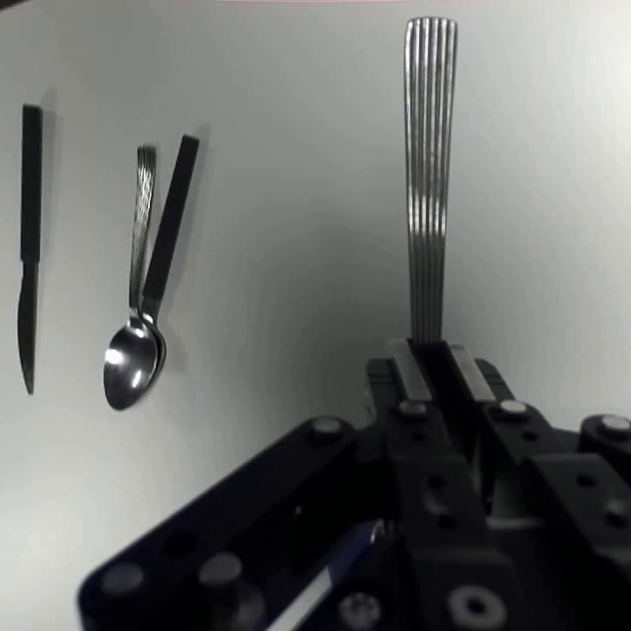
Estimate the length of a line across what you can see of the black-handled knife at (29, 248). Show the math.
Real size: about 21.1 cm
Edges: (26, 386), (33, 105)
Size in pixels = sqrt((33 - 26)^2 + (386 - 105)^2) = 281 px
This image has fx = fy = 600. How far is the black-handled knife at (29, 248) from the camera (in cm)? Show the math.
Depth = focal length * real size / size in pixels = 600 * 21.1 / 281 = 45.1 cm
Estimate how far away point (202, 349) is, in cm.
41.4
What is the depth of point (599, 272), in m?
0.323
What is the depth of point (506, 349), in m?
0.346
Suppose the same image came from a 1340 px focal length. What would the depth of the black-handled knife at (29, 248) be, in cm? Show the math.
Depth = focal length * real size / size in pixels = 1340 * 21.1 / 281 = 100.6 cm
